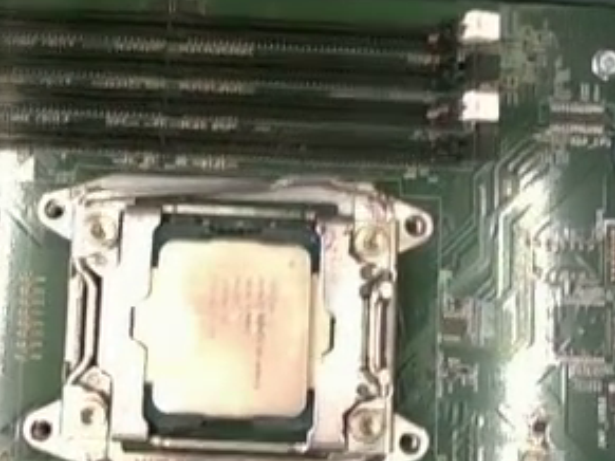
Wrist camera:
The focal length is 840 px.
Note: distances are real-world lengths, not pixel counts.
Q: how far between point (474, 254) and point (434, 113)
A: ~39 mm
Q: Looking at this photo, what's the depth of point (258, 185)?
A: ~220 mm
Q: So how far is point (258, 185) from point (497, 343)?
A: ~76 mm
